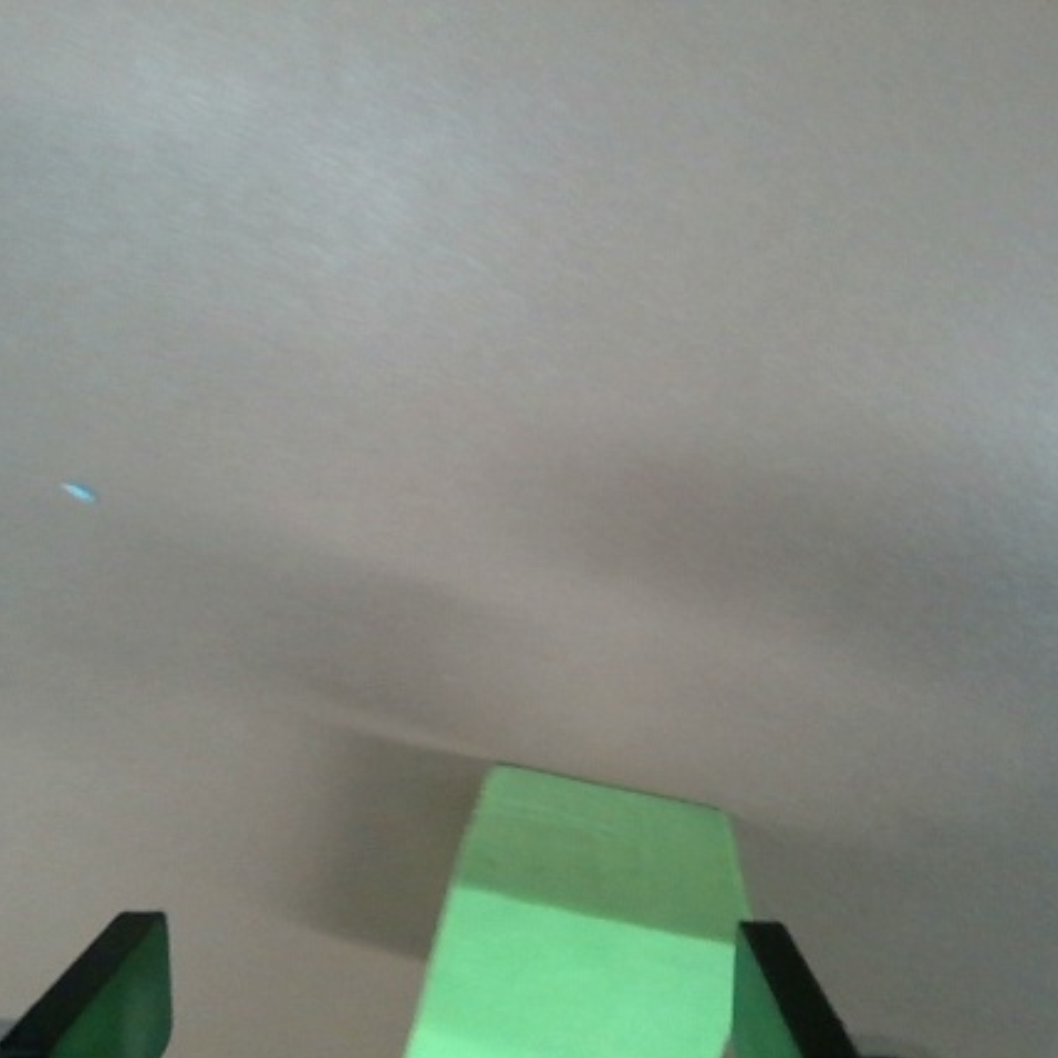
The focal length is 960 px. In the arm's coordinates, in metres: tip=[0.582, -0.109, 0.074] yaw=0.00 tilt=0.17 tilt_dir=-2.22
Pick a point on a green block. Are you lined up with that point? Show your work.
Green block: pixel (581, 977)
Spot straight below the gripper: (471, 903)
Gap right in the picture ≈ 0.021 m
Gap up in the picture ≈ -0.016 m
Picture right, in the arm's axes = (cos(yaw), sin(yaw)) = (cos(0.00), sin(0.00)) = (1.000, 0.000)
Picture up, in the arm's axes = (-sin(yaw), cos(yaw)) = (0.000, 1.000)
Move = gap right × picture right + gap up × picture up = 0.021 × (1.000, 0.000) + (-0.016) × (0.000, 1.000) = (0.021, -0.016) m
New position = tip + move = (0.582, -0.109) + (0.021, -0.016) = (0.603, -0.125) m
Length of the move = √(0.021² + (-0.016)²) = 0.026 m
Lined up (within 0.02 m)? 0.026 ≥ 0.02, so no
